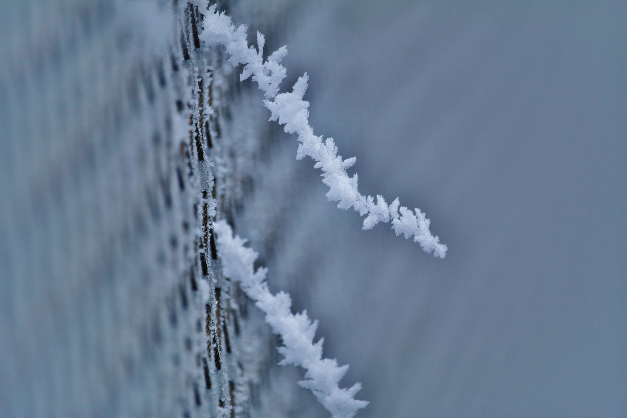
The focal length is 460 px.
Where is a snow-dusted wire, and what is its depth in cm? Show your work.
Position in the image: (310, 141)
Opposite edges: (206, 14), (435, 256)
Apparent size = sqrt((435 - 206)^2 + (256 - 14)^2) = 333 px
Real size: about 7.0 cm
Distance from the camera = focal length * real size / apparent size = 460 * 7.0 / 333 = 9.7 cm
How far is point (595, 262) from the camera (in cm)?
10.4
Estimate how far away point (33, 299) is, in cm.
9.7
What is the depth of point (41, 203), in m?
0.10
